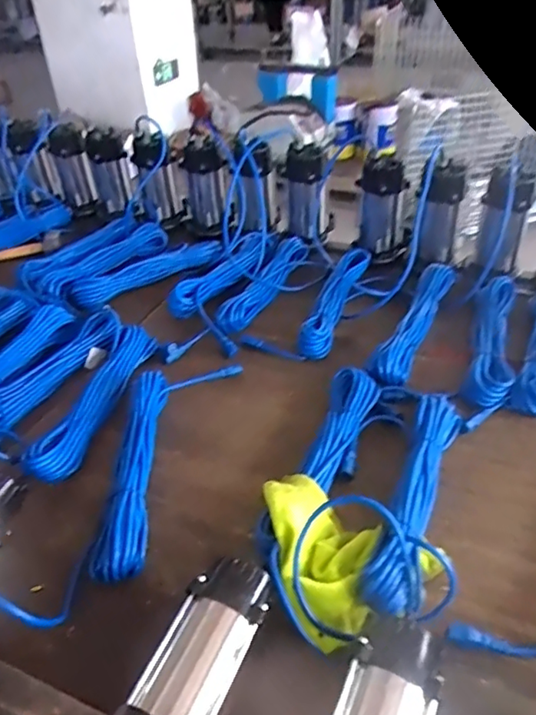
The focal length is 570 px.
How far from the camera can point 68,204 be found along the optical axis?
1469 millimetres

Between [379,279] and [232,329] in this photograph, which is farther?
[379,279]

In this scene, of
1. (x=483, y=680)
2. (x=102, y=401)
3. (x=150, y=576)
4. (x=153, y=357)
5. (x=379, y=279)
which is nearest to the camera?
(x=483, y=680)

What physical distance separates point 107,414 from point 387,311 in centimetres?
54.8

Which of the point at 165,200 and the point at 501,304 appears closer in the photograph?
the point at 501,304

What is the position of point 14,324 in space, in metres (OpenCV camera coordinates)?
(-0.489, -0.064, 1.091)

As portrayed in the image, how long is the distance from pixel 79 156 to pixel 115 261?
1.107ft

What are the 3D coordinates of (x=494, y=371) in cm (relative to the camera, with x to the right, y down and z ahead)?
(36.7, 2.3, 91.5)

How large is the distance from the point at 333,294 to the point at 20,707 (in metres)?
0.83

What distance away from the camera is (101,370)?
3.215 feet

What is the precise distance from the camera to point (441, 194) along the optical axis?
1125mm

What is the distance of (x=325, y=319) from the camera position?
3.431 ft

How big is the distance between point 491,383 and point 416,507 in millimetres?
289

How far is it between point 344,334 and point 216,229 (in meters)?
0.50

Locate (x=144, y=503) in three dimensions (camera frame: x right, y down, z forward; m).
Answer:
(-0.161, 0.191, 0.738)

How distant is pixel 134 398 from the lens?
0.89 meters

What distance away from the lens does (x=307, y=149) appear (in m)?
1.16

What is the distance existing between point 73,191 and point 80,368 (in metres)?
0.67

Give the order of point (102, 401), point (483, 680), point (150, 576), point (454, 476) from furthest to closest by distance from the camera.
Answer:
point (102, 401)
point (454, 476)
point (150, 576)
point (483, 680)

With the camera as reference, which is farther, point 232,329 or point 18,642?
point 232,329

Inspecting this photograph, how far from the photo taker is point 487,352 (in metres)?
0.96

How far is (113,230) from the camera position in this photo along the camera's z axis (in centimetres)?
134.0

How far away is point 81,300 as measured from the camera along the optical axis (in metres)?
1.16
